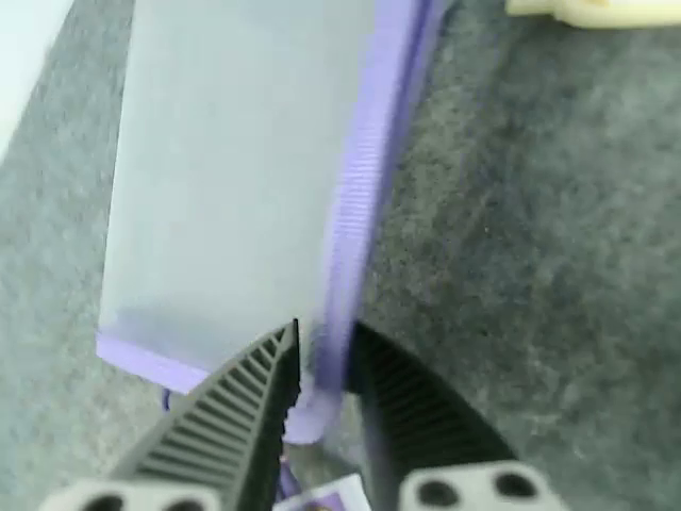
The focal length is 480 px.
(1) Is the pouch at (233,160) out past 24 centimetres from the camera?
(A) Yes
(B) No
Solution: B
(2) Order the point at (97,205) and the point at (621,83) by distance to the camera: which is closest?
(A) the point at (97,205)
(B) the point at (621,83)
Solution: B
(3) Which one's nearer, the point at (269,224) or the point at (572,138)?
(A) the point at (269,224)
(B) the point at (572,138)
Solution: B
